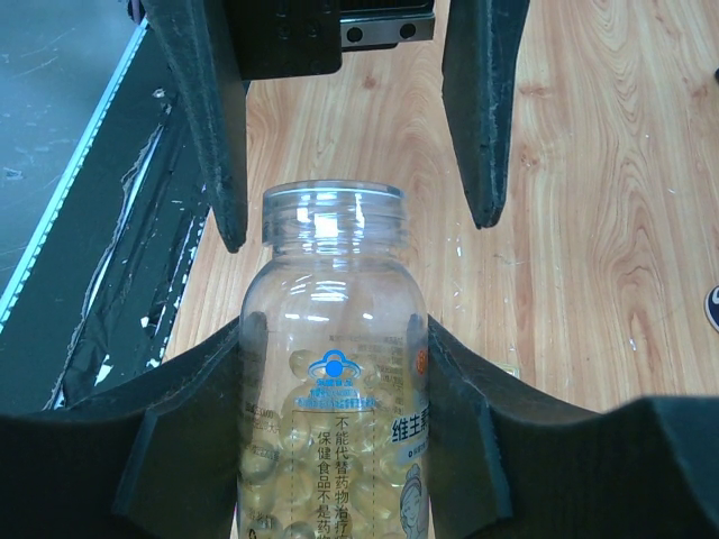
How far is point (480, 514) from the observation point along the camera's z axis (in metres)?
0.072

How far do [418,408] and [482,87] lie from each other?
0.270ft

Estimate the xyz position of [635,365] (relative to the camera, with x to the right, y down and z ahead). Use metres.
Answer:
(0.214, 0.076, 0.332)

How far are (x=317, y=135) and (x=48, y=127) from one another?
0.237 metres

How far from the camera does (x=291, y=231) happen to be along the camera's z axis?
0.345ft

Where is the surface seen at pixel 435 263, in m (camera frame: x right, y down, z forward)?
(0.064, -0.003, 0.357)

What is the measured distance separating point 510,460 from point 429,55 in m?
0.473

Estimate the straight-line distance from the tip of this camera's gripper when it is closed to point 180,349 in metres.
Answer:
0.210

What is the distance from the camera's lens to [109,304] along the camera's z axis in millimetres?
324

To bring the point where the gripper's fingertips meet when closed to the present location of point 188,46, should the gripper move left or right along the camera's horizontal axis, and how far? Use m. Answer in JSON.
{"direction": "left", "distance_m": 0.034}

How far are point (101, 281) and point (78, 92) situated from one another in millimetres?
196

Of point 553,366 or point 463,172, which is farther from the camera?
point 553,366

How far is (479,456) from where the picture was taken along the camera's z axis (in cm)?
6.9

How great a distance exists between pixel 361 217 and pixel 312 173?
0.964 ft

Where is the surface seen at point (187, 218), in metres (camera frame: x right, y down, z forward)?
(-0.140, -0.040, 0.359)

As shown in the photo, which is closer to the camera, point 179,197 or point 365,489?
point 365,489

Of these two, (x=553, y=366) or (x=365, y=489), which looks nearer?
(x=365, y=489)

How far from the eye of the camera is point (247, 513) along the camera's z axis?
97mm

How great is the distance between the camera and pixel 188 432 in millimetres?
82

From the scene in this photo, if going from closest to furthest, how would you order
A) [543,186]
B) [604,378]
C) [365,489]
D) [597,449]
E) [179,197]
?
[597,449] → [365,489] → [604,378] → [179,197] → [543,186]

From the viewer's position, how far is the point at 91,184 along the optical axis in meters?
0.363

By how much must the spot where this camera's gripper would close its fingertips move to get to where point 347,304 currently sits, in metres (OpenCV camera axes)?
(0.005, -0.011, -0.051)

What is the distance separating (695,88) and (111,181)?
0.588 meters

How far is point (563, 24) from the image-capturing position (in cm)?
49.0

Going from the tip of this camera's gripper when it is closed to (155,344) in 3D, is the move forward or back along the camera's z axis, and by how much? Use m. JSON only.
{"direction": "forward", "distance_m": 0.167}

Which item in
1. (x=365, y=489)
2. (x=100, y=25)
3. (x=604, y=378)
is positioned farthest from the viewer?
(x=100, y=25)

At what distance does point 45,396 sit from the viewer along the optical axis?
293mm
